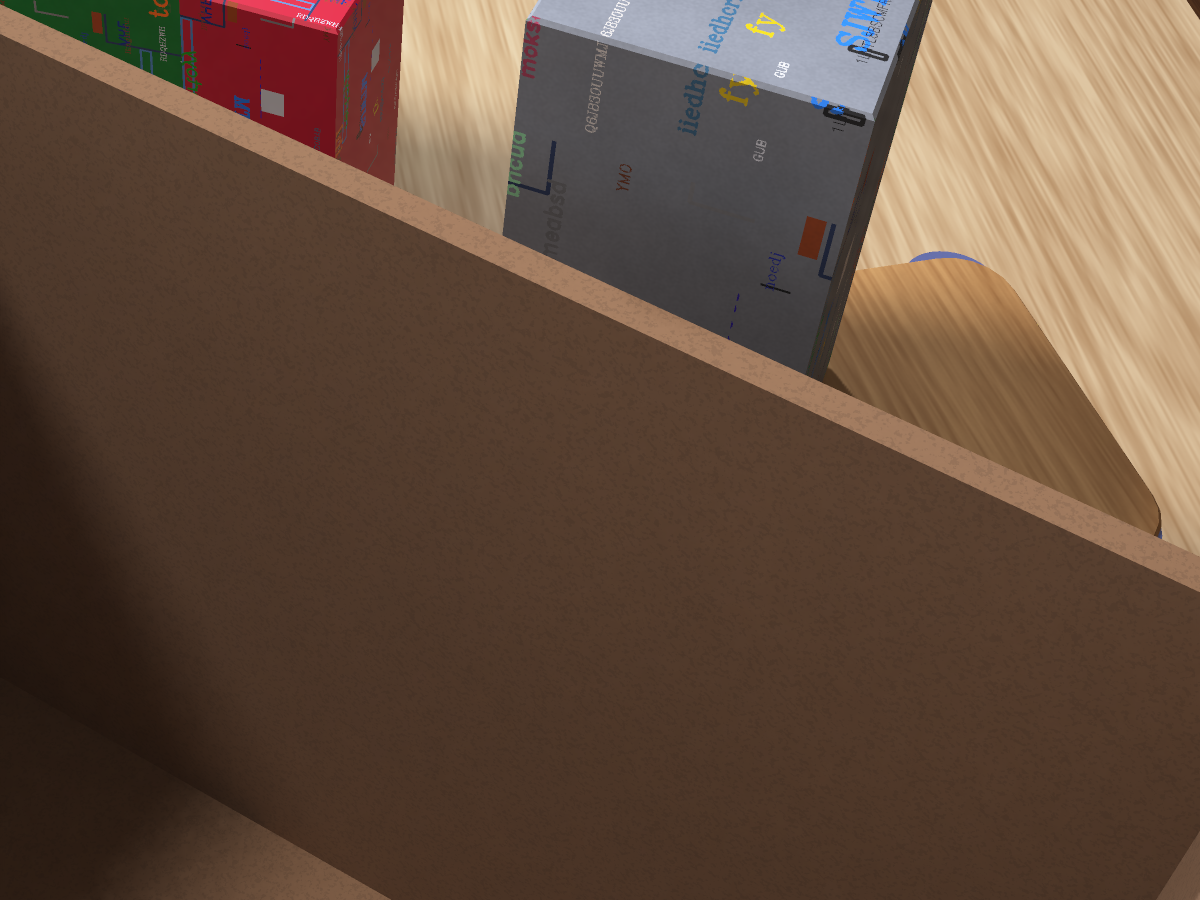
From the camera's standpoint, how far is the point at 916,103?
0.746 metres

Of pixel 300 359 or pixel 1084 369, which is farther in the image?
pixel 1084 369

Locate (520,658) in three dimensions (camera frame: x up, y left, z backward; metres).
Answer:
(-0.042, 0.016, -0.395)

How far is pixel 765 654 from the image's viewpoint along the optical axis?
35.6 centimetres

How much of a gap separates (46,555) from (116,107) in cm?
15.0

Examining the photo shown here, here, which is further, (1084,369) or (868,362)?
(1084,369)

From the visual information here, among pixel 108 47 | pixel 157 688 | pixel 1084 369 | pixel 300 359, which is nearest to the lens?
pixel 300 359

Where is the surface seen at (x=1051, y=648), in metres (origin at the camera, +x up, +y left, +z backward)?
(-0.032, -0.073, -0.319)

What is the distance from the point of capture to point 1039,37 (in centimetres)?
78.6

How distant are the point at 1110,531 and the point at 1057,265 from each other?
1.326 ft

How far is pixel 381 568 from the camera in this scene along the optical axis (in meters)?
0.399

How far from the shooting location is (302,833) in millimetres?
489

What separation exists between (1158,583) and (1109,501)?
0.187 meters

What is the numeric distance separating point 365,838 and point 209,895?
0.141ft

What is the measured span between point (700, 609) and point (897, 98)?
11.6cm

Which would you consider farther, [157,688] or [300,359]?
[157,688]

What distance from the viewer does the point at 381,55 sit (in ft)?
1.537

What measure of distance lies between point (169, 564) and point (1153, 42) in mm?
514

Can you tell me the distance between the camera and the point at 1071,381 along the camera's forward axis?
0.509 metres

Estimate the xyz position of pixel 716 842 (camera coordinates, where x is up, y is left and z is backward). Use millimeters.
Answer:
(-80, -24, -401)

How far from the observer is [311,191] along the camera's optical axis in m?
0.338

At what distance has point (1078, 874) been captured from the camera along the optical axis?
35.1cm

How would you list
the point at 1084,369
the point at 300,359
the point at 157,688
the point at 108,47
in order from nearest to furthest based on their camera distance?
1. the point at 300,359
2. the point at 157,688
3. the point at 108,47
4. the point at 1084,369
